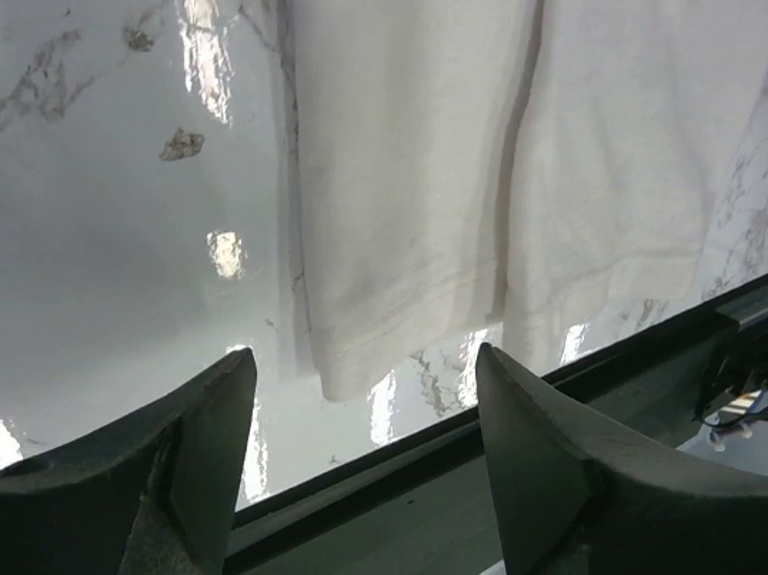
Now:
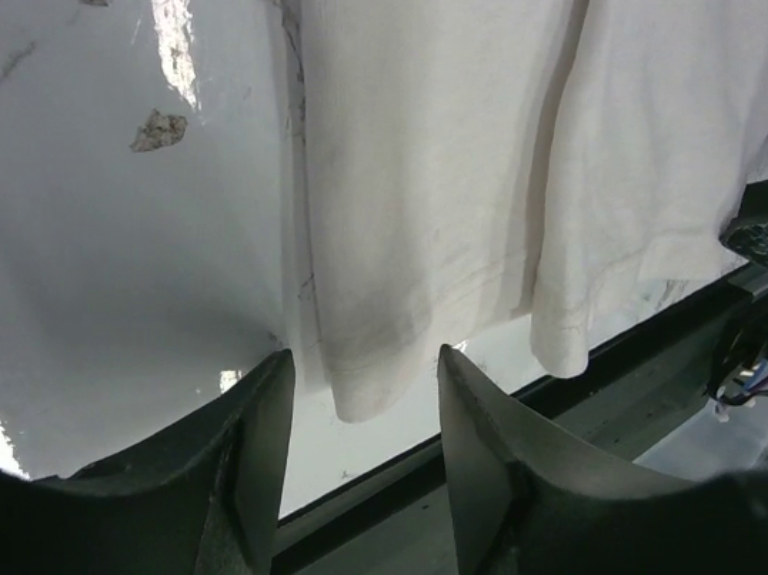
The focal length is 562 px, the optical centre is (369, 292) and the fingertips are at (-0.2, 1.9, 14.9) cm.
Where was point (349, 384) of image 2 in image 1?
[333, 366]
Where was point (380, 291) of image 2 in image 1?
[361, 286]
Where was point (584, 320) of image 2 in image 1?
[547, 323]
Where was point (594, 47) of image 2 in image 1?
[545, 87]
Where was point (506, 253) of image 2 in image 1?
[476, 261]
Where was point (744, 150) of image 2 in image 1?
[706, 183]
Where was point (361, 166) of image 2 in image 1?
[346, 178]
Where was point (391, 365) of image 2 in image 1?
[371, 352]
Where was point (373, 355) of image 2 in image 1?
[354, 342]
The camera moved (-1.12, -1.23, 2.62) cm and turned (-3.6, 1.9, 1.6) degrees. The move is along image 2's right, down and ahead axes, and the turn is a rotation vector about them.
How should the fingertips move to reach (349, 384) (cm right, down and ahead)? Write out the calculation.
In image 1: (333, 366)
Lens distortion: small
Without the rotation = (333, 366) rotated by (3.6, -1.9, -1.6) degrees = (316, 332)
Disparity in y = 332 - 384 = -52 px
Pixels from centre = 332 - 292 = 40 px
Depth = (focal length * move down - pixels from centre * move ahead) / disparity = (562 * (-1.23) - 40 * 2.62) / (-52) = (-691.26 - 104.8) / (-52) = -796.06 / (-52) = 15.3 cm
Right of the camera = (x - centre x) * depth / focal length = (349 - 369) * 15.3 / 562 = -0.5 cm
Down from the camera = (y - centre y) * depth / focal length = (384 - 292) * 15.3 / 562 = 2.5 cm
Offset = (right, down, depth) - fingertips = (-0.5, 2.5, 15.3) - (-0.2, 1.9, 14.9) = (-0.3, 0.6, 0.4) cm
Between the fingers? yes
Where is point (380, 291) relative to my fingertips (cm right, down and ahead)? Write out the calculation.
In image 1: (361, 286)
Lens distortion: small
Without the rotation = (361, 286) rotated by (3.6, -1.9, -1.6) degrees = (342, 251)
Disparity in y = 251 - 291 = -40 px
Pixels from centre = 251 - 292 = -41 px
Depth = (focal length * move down - pixels from centre * move ahead) / disparity = (562 * (-1.23) - (-41) * 2.62) / (-40) = (-691.26 - (-107.42)) / (-40) = -583.84 / (-40) = 14.6 cm
Right of the camera = (x - centre x) * depth / focal length = (380 - 369) * 14.6 / 562 = 0.3 cm
Down from the camera = (y - centre y) * depth / focal length = (291 - 292) * 14.6 / 562 = 0.0 cm
Offset = (right, down, depth) - fingertips = (0.3, 0.0, 14.6) - (-0.2, 1.9, 14.9) = (0.5, -1.9, -0.3) cm
Between the fingers? maybe
